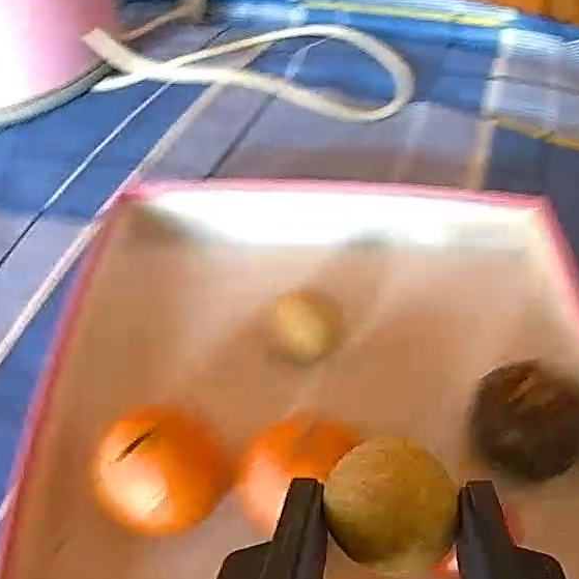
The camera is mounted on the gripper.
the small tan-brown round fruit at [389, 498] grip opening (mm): 23
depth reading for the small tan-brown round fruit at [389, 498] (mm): 107
